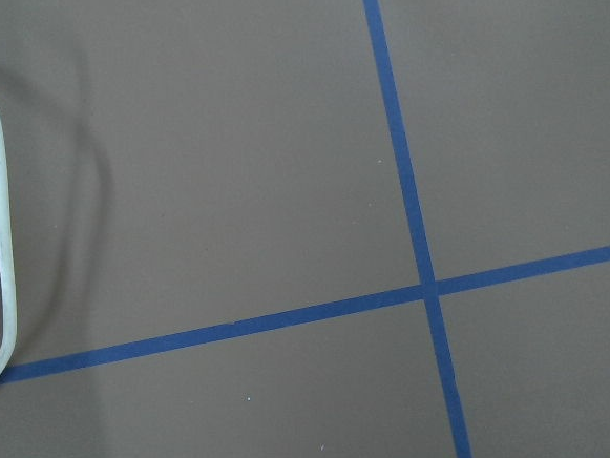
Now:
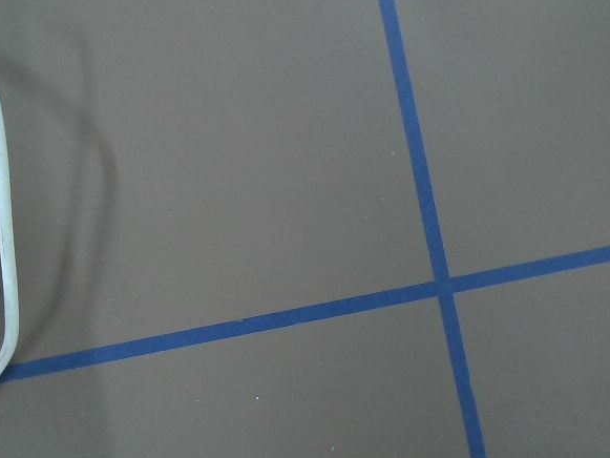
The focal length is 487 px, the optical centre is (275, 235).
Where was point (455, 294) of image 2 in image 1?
[440, 297]
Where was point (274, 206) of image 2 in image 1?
[265, 212]
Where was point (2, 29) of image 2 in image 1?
[1, 41]
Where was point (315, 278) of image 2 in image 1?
[305, 282]
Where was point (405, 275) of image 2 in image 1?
[392, 279]
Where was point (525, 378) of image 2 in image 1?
[509, 378]
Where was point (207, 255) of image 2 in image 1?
[200, 260]
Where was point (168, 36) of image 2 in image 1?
[162, 47]
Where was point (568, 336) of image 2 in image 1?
[550, 337]
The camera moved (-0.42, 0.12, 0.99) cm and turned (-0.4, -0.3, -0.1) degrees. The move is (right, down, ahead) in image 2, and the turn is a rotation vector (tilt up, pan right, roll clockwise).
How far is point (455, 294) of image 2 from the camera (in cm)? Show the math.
In image 1: (440, 297)
Lens distortion: small
Corrected for the turn = (440, 297) rotated by (0.4, 0.3, 0.1) degrees = (443, 294)
Parallax in x = 443 - 455 = -12 px
Pixels from centre = 443 - 275 = 168 px
Depth = (focal length * move right - pixels from centre * move ahead) / parallax = (487 * (-0.42) - 168 * 0.99) / (-12) = (-204.54 - 166.32) / (-12) = -370.86 / (-12) = 30.9 cm
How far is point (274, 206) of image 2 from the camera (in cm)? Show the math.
In image 1: (265, 212)
Lens distortion: small
Corrected for the turn = (265, 212) rotated by (0.4, 0.3, 0.1) degrees = (268, 209)
Parallax in x = 268 - 274 = -6 px, too small to triangulate
Depth ≈ 31.6 cm
